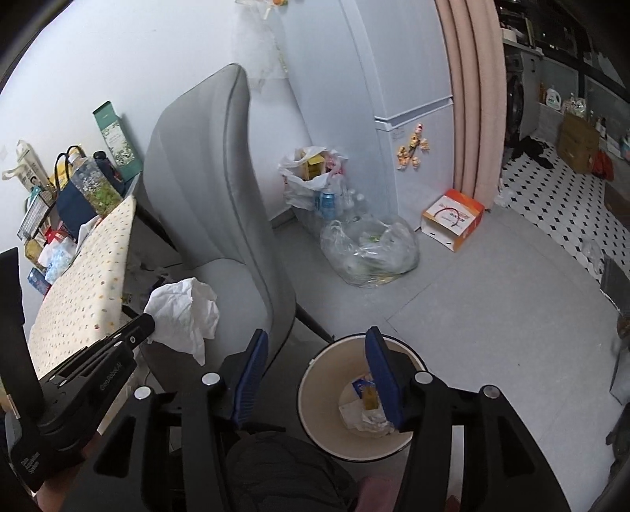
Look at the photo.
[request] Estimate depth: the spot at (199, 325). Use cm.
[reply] 22.3 cm.
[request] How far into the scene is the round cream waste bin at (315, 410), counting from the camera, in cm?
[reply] 44.4 cm.
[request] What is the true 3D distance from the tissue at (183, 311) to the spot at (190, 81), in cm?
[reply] 99.8 cm.
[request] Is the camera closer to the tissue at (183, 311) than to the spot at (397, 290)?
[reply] Yes.
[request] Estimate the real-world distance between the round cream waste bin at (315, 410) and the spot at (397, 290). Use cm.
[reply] 62.4 cm.
